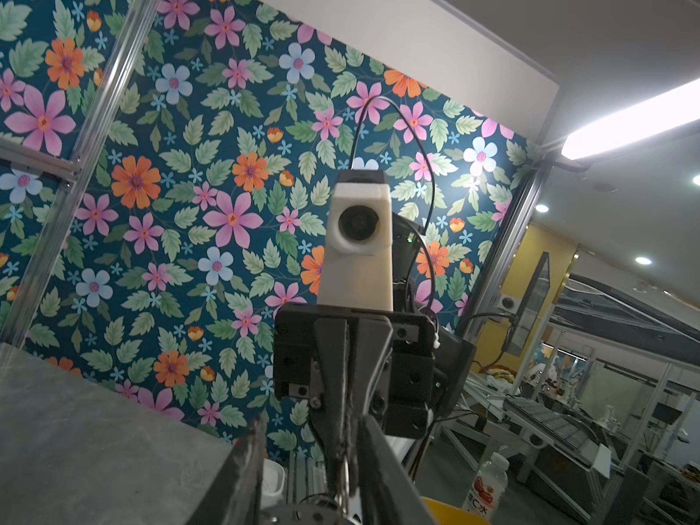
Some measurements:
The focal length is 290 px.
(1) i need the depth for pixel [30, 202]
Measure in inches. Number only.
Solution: 21.4
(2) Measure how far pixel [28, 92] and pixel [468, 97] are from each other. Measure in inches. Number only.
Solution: 39.8
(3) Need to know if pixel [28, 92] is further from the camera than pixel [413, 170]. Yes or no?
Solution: no
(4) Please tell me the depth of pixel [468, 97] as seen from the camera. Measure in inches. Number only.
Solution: 34.6
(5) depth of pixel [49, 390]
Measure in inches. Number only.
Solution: 20.2
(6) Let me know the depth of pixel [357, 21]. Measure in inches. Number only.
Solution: 31.6
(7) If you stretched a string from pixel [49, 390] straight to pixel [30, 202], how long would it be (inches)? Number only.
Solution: 14.6
